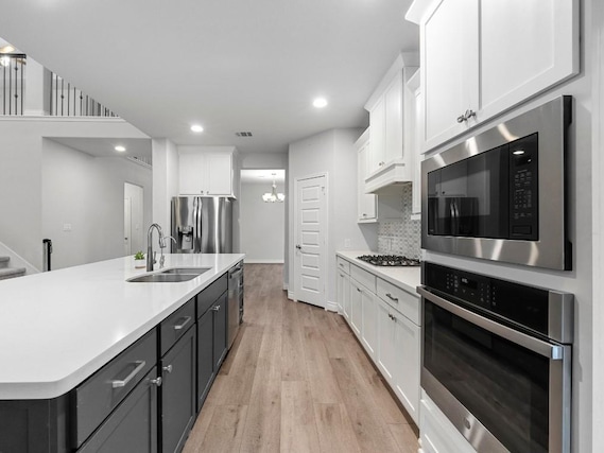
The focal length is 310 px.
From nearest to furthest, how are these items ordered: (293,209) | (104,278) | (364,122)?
(104,278) → (364,122) → (293,209)

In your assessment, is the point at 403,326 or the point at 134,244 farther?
the point at 134,244

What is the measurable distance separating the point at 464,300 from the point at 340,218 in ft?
11.5

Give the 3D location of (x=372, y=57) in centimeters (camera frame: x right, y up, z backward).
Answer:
(61, 147, -278)

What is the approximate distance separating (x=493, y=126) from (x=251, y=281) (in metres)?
6.60

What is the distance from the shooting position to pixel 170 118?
13.7 ft

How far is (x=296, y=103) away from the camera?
3.75 meters

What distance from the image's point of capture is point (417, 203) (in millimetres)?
2404

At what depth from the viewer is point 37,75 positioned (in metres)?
5.10

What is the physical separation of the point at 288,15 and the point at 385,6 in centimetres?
66

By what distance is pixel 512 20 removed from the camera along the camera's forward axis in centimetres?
95

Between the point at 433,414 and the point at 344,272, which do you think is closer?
the point at 433,414

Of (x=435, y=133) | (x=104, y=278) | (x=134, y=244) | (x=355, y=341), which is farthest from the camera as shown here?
(x=134, y=244)

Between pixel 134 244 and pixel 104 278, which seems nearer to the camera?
pixel 104 278

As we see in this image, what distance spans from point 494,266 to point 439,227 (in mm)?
337

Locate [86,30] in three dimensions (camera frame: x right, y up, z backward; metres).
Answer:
(-1.62, 1.47, -2.30)

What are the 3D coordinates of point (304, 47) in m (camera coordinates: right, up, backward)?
(0.01, 1.46, -2.57)

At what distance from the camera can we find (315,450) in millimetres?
1731

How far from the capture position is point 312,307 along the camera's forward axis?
4.92m

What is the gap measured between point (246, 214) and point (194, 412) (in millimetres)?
8908

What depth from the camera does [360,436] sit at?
1.86 metres

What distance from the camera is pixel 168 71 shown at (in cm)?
293

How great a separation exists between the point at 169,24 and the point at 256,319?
11.0ft
